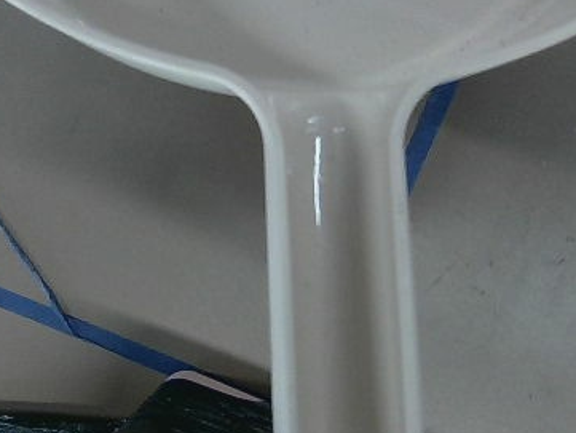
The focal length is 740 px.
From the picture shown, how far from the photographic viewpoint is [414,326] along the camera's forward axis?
0.484ft

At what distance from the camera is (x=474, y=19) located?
222 mm

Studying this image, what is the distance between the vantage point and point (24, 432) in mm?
359

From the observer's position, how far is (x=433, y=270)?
0.350m

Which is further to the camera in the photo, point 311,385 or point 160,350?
point 160,350

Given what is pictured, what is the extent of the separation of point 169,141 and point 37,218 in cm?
7.6

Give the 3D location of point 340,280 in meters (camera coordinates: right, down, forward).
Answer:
(0.011, 0.013, 0.156)

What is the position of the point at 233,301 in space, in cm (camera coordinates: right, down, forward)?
(-2.6, 4.1, 35.8)

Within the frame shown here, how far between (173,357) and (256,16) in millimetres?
196

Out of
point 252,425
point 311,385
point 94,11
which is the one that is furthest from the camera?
point 252,425

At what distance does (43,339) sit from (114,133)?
0.109 metres

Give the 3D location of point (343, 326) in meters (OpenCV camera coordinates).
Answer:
(0.012, 0.023, 0.153)

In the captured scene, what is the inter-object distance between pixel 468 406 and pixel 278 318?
9.32 inches

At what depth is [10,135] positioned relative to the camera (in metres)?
0.354

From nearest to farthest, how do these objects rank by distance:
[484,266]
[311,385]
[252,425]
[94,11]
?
1. [311,385]
2. [94,11]
3. [252,425]
4. [484,266]

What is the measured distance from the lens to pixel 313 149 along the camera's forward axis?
6.42 inches

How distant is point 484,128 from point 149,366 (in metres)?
0.197

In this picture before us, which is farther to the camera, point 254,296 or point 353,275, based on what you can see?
point 254,296

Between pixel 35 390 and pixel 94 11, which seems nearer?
pixel 94 11

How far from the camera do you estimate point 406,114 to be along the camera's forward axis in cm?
15.9

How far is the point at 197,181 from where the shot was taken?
35.1 centimetres

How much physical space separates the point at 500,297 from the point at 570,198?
0.056 m

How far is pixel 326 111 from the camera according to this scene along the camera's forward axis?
0.164 meters
